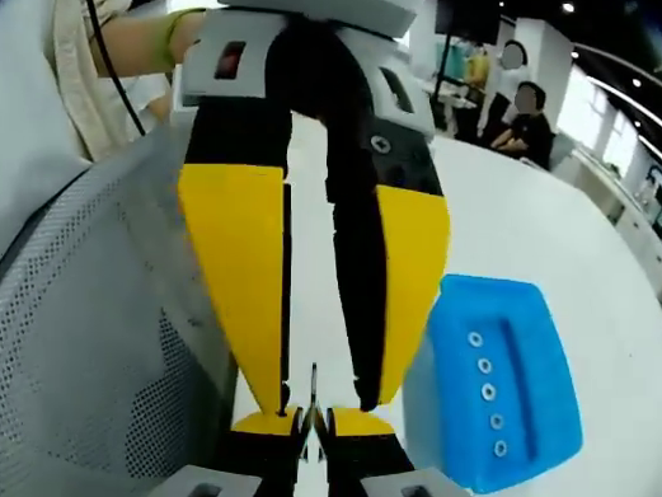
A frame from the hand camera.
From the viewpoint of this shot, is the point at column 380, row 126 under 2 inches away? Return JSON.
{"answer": false}
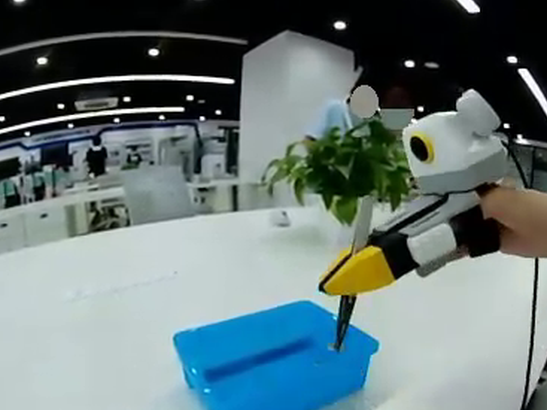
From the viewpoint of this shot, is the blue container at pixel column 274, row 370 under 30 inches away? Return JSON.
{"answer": true}
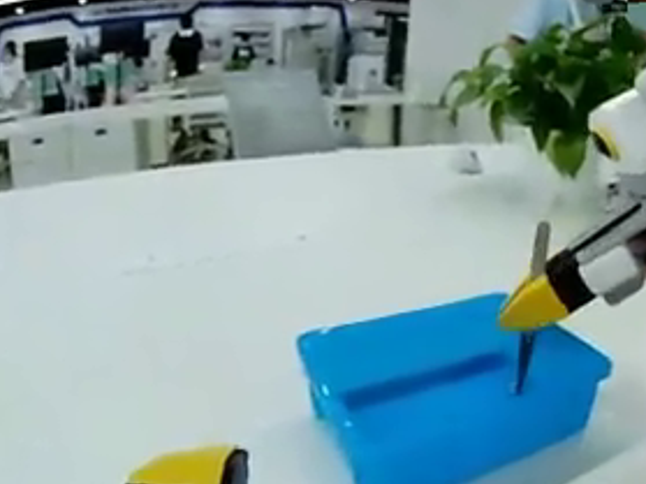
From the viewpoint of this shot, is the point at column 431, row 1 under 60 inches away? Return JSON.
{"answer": false}
